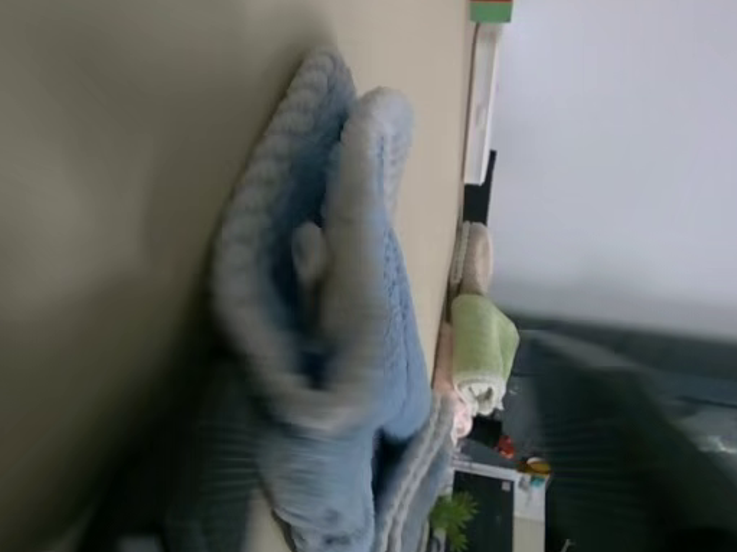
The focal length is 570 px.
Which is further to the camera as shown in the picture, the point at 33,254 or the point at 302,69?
the point at 302,69

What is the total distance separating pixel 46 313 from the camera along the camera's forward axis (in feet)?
0.213

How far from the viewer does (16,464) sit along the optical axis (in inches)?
2.41

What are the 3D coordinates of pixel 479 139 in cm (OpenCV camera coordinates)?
(13.5, -16.7, 71.0)

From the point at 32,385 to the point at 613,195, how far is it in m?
0.982

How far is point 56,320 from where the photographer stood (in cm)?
6.7

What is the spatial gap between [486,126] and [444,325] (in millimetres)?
246

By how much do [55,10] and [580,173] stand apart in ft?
3.062

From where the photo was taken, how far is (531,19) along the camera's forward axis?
2.280ft

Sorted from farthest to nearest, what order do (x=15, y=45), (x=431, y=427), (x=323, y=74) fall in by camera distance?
(x=431, y=427)
(x=323, y=74)
(x=15, y=45)

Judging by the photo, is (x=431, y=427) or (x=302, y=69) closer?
(x=302, y=69)

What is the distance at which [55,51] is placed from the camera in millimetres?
61

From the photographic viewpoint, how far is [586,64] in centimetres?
73.8

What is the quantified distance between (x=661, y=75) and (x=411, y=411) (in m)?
0.722

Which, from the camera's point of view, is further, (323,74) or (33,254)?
(323,74)

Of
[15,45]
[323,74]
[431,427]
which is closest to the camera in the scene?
[15,45]

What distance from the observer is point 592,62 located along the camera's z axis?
0.735 metres

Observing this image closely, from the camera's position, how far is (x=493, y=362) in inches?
26.67

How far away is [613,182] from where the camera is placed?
909 millimetres

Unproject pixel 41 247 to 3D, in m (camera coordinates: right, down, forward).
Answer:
(-0.037, -0.003, 0.063)

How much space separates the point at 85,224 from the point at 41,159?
0.40 inches

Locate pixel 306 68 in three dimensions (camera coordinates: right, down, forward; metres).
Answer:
(-0.010, -0.035, 0.096)
